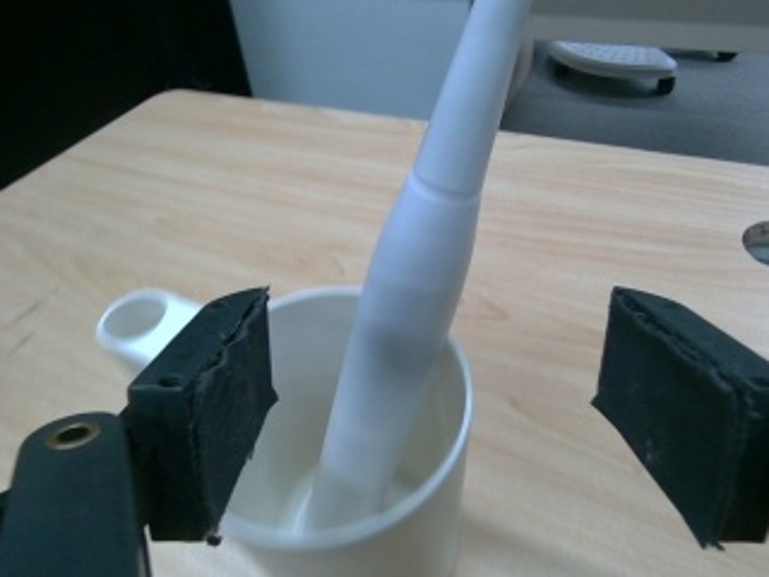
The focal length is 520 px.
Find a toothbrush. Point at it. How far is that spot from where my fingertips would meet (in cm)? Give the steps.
Where the fingertips would meet: at (434, 318), depth ≈ 11.2 cm
Toothbrush: at (414, 284), depth ≈ 12.0 cm
Ahead = object depth - fingertip depth = 12.0 - 11.2 = 0.8 cm
Right of the fingertips ≈ -0.4 cm
Down from the fingertips ≈ -0.7 cm
Straight-line distance = √(ahead² + right² + down²) = √(0.8² + (-0.4)² + (-0.7)²) = 1.1 cm
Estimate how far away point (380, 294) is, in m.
0.125
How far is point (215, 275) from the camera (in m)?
0.317
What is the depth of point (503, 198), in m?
0.347
